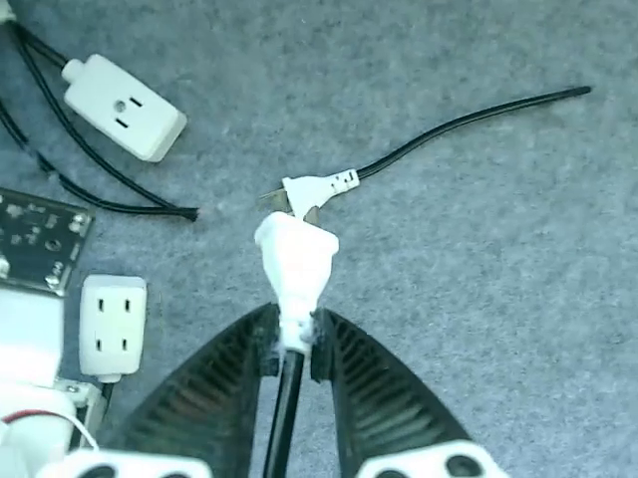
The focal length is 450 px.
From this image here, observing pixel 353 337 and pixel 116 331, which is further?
pixel 116 331

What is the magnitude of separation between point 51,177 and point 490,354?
25.3cm

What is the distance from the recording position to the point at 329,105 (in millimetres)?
230

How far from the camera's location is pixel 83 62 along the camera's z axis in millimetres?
222

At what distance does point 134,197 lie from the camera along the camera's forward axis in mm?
233

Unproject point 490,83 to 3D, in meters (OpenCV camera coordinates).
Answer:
(0.083, -0.080, 0.231)

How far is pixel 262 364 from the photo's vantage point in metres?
0.11

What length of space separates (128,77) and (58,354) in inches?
4.85

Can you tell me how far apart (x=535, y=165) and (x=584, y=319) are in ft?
0.30

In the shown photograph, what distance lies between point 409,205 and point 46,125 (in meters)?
0.19

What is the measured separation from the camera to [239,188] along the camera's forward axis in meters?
0.23

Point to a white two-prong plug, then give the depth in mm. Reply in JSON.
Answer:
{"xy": [295, 253], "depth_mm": 137}

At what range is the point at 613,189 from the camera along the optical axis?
0.796ft

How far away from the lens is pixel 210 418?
8.7 centimetres

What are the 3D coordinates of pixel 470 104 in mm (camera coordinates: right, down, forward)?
(72, -70, 233)

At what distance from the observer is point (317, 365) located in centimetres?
12.2

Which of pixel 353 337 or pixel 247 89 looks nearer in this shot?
pixel 353 337

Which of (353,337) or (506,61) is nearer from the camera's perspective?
(353,337)
